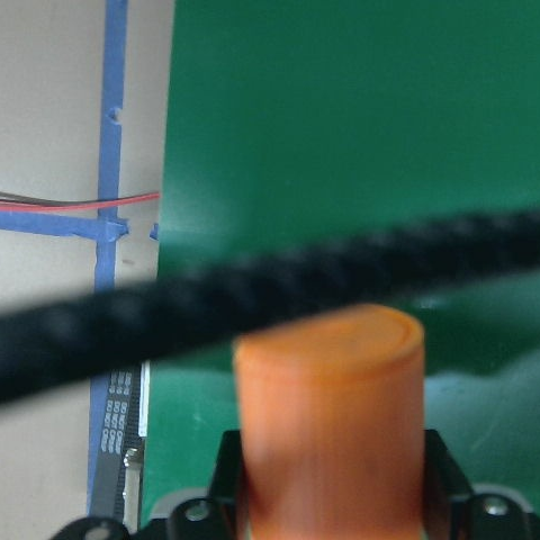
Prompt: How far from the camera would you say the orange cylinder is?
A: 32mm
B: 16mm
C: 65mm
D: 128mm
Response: D: 128mm

